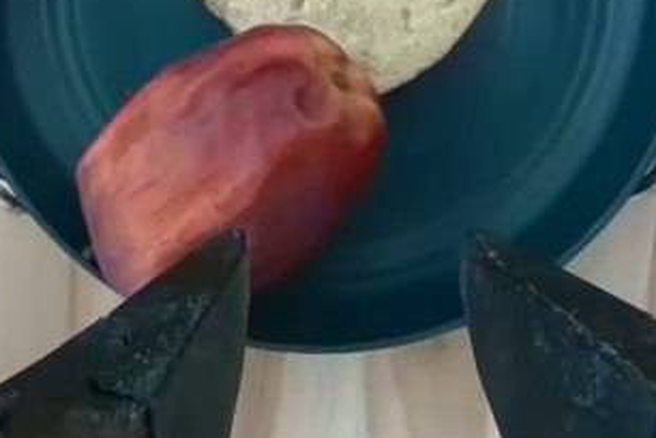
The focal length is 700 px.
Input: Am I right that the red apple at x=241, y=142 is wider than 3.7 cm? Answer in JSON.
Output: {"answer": true}
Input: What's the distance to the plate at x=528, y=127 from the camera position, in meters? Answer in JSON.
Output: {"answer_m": 0.189}
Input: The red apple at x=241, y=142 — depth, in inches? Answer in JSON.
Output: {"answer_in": 6.0}
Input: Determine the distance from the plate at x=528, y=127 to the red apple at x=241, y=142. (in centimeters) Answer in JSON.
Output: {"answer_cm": 8.4}
